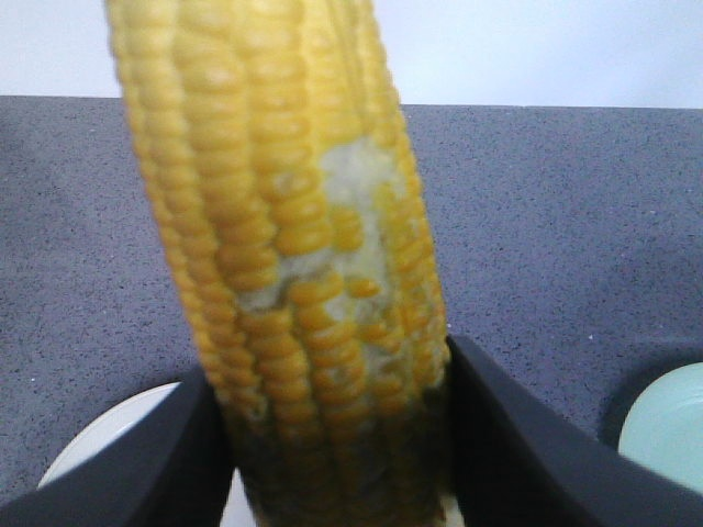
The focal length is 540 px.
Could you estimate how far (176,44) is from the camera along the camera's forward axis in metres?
0.071

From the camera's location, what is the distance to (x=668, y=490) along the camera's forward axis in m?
0.064

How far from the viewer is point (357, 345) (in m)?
0.085

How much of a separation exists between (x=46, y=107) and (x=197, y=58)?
58.4 cm

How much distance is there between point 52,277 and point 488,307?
36.3cm

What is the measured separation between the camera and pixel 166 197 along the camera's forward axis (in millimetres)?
79

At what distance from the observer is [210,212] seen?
7.7 cm

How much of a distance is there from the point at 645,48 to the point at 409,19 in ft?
0.767

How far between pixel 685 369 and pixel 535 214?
0.176m

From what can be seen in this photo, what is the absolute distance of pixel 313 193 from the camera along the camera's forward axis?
0.078 meters

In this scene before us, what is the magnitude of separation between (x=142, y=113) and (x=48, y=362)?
1.318 ft

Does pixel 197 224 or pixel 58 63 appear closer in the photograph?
pixel 197 224

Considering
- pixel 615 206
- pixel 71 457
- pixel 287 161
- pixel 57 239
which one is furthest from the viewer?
pixel 615 206

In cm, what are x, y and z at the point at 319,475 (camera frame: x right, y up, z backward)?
(-0.3, -3.9, -9.2)

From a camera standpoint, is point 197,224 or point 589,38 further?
point 589,38

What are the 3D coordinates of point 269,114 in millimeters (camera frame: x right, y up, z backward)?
(-9, 18, -74)

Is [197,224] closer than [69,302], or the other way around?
[197,224]

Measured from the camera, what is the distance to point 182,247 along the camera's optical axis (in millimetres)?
81

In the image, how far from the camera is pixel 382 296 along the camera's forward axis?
0.086m

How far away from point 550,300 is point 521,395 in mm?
396

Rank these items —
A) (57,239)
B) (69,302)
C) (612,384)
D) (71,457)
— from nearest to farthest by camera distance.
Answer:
(71,457) < (612,384) < (69,302) < (57,239)

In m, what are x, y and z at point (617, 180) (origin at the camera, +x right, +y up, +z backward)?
(0.273, 0.061, -0.532)

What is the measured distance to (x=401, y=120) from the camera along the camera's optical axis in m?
0.089
